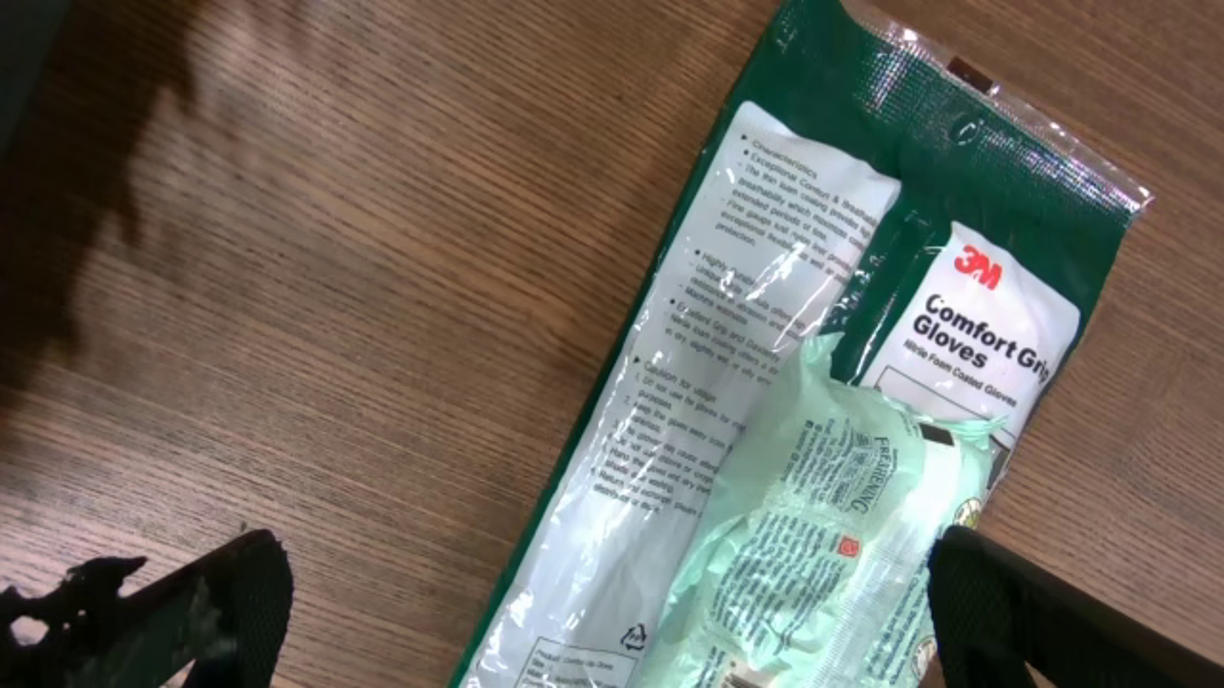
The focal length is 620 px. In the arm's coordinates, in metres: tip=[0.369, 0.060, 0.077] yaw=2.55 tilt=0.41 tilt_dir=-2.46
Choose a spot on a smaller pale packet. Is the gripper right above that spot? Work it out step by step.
Smaller pale packet: pixel (848, 480)
Going straight down, the gripper lands at: (572, 440)
Gap right in the image ≈ 0.064 m
Gap up in the image ≈ -0.002 m
Image right, in the arm's axes = (cos(yaw), sin(yaw)) = (cos(2.55), sin(2.55)) = (-0.830, 0.558)
Image up, in the arm's axes = (-sin(yaw), cos(yaw)) = (-0.558, -0.830)
Move = gap right × image right + gap up × image up = 0.064 × (-0.830, 0.558) + (-0.002) × (-0.558, -0.830) = (-0.052, 0.037) m
Goal = tip + move = (0.369, 0.060) + (-0.052, 0.037) = (0.317, 0.097) m
Distance to move = √((-0.052)² + 0.037²) = 0.064 m
Lined up (within 0.02 m)? 0.064 ≥ 0.02, so no
